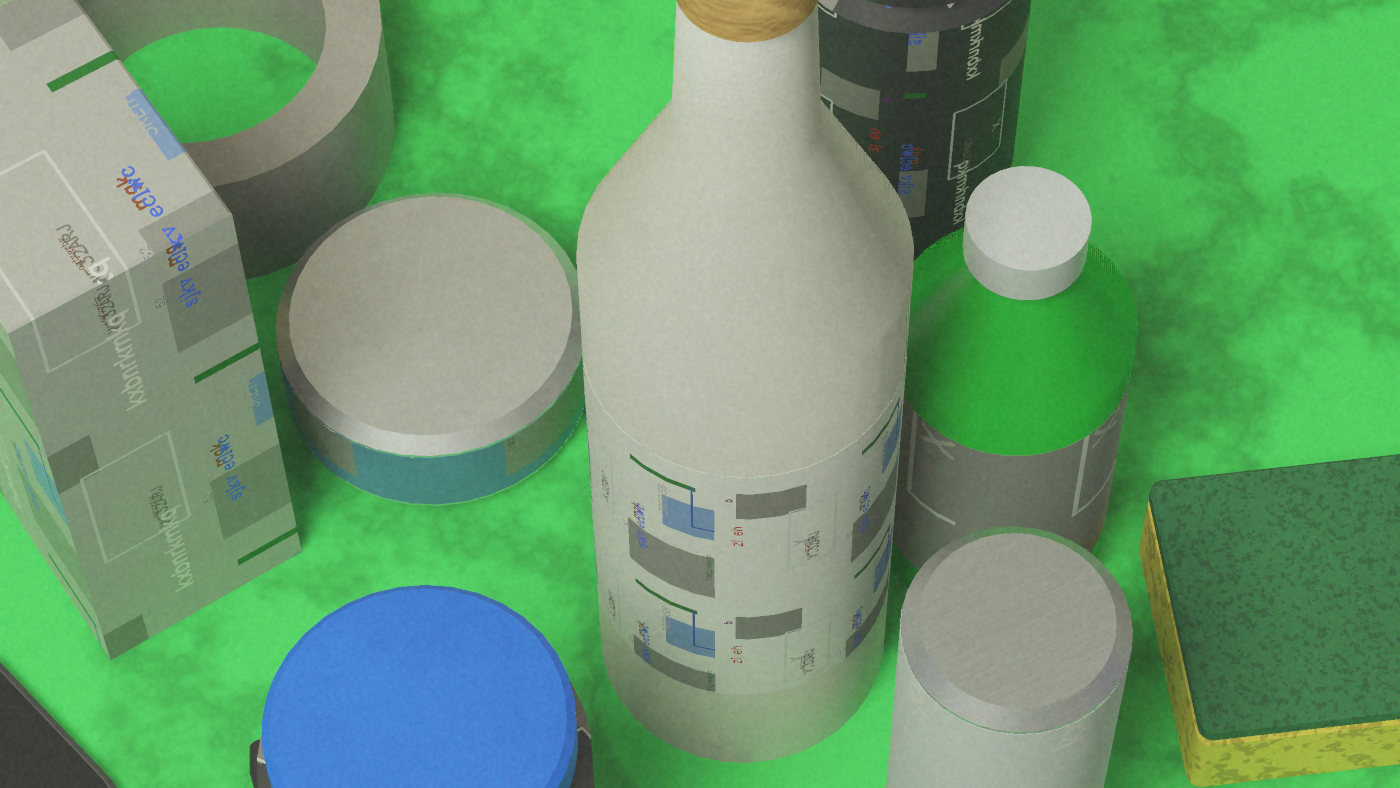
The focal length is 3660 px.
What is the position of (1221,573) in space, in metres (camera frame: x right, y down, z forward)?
(0.136, 0.047, 0.952)

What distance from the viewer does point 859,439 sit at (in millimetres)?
841

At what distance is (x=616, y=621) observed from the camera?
0.933 metres

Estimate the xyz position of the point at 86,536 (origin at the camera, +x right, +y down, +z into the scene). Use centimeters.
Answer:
(-15.5, 3.6, 92.5)

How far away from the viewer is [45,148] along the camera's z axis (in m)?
0.865

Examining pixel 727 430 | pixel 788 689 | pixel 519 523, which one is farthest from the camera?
pixel 519 523

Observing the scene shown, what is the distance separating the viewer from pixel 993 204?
874mm

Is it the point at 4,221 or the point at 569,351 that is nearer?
the point at 4,221

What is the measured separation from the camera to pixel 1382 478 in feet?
3.171

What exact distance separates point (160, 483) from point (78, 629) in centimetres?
7.7

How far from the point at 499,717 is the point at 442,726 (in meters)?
0.013

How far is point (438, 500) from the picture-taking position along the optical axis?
39.23 inches

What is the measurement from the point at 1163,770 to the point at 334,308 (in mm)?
255

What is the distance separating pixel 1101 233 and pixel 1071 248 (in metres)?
0.184

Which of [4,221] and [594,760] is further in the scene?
[594,760]

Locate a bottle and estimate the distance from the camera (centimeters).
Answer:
[1012,373], 88.9 centimeters

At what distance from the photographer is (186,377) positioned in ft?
2.943

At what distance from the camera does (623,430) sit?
0.841m
